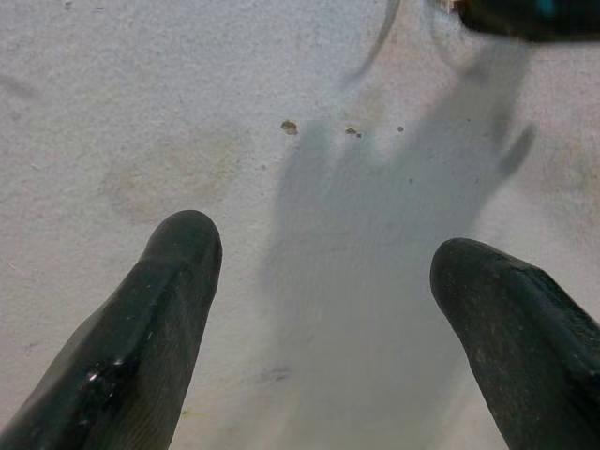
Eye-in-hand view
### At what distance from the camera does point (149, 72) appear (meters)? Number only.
0.167

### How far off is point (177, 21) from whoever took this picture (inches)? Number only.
6.3

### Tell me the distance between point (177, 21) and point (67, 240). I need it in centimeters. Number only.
12.8

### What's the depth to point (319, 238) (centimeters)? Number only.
23.0

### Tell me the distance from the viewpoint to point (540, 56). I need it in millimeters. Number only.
196

